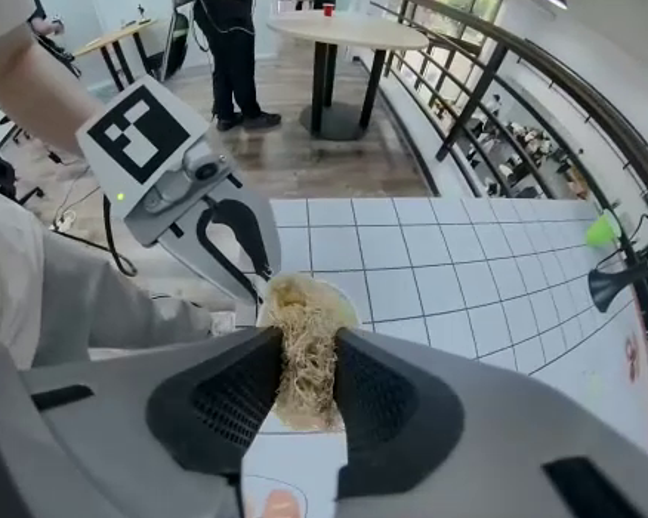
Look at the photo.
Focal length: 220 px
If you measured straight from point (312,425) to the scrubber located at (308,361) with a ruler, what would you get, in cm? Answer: about 3.5 centimeters
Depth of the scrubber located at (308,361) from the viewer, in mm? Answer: about 106 millimeters
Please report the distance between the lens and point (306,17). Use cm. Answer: about 86.9 centimeters
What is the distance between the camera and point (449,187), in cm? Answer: about 122.4 centimeters
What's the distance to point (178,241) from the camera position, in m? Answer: about 0.157 meters
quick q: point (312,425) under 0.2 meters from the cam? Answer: yes
